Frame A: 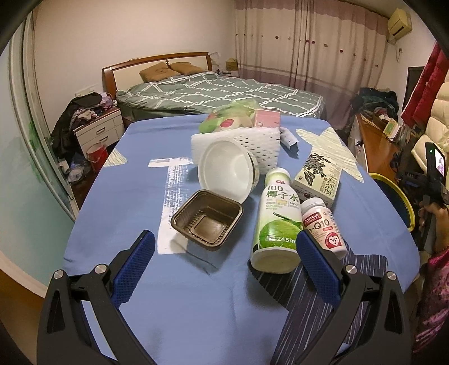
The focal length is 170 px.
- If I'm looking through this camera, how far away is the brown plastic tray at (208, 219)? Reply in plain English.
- Estimated at 21.5 cm.
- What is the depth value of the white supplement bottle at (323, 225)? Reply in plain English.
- Estimated at 16.6 cm.
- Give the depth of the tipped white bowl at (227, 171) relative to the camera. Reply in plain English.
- Somewhere near 23.2 cm.
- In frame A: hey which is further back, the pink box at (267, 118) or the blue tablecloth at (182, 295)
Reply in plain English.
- That's the pink box.
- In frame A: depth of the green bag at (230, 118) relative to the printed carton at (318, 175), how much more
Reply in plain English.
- Estimated 6.6 cm.
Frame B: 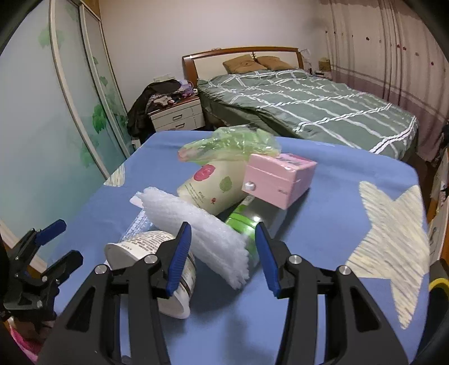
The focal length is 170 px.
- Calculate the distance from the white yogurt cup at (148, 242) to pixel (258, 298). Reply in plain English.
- About 11.5 cm, straight-line.
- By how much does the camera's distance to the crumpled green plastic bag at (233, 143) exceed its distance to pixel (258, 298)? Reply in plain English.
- Close to 3.9 cm.
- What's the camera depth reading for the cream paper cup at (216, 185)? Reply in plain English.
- 18.1 cm, roughly.
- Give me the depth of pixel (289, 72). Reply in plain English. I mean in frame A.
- That's 241.2 cm.
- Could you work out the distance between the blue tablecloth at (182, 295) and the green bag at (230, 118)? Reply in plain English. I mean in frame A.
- About 30.0 cm apart.
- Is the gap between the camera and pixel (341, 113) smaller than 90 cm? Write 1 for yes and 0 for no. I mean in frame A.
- 0
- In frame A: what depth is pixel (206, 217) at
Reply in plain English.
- It's roughly 21.6 cm from the lens.
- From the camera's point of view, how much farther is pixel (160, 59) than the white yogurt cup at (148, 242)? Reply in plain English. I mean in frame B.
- Close to 149.0 cm.
